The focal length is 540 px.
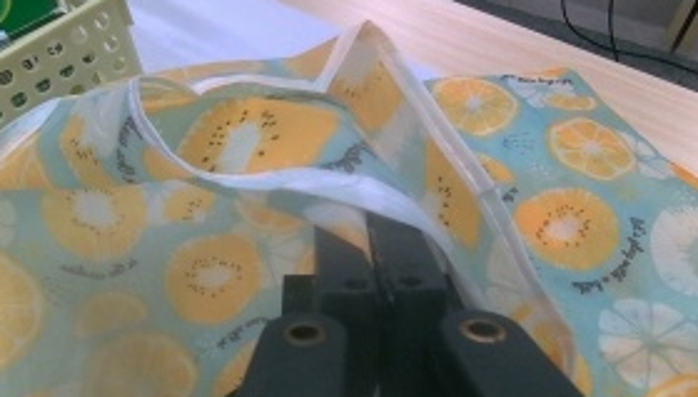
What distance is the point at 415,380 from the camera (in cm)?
8.1

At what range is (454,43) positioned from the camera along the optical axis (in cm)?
40.7

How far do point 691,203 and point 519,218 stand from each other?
81 mm

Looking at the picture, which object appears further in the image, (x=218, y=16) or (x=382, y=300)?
(x=218, y=16)

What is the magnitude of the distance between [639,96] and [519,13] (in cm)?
121.9

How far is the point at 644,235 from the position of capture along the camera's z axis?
0.261m

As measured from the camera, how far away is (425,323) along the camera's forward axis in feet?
0.264

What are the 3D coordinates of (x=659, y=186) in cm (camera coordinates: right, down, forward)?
(15.3, -0.6, 27.9)

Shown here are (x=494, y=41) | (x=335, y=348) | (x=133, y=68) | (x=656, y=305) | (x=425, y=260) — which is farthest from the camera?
(x=494, y=41)

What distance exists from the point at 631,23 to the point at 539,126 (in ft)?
4.349

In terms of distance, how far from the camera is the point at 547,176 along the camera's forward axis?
0.288m

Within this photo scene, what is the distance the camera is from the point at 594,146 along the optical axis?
0.992 feet

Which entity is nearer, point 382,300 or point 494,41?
point 382,300

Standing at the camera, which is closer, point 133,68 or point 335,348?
point 335,348

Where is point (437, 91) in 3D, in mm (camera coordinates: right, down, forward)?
(53, -65, 337)

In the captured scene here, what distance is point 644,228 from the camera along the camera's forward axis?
0.263m

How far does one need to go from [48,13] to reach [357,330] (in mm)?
284

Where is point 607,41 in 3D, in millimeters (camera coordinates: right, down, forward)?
(631, -386, 1387)

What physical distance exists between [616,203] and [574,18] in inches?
52.79

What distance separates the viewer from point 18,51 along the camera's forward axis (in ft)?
0.852

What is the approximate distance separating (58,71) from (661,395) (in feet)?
1.064

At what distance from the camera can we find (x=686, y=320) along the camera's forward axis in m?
0.236

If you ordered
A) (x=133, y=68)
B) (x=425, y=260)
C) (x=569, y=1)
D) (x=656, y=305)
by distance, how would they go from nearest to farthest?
(x=425, y=260), (x=656, y=305), (x=133, y=68), (x=569, y=1)
